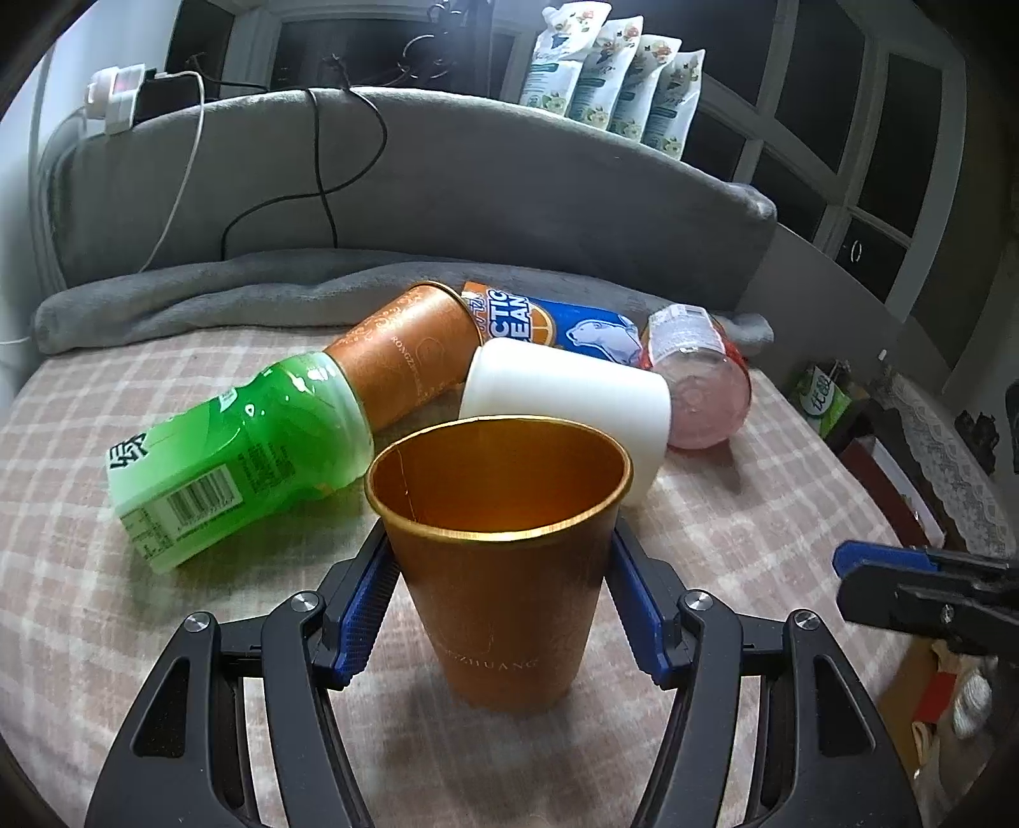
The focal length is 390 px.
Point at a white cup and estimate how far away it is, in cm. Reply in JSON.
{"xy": [514, 378], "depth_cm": 17.3}
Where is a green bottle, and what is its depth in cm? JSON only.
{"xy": [285, 438], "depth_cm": 13.6}
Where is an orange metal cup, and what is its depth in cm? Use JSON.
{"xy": [415, 346], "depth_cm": 19.8}
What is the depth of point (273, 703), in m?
0.04
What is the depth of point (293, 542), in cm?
15.7
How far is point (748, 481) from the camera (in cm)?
25.5
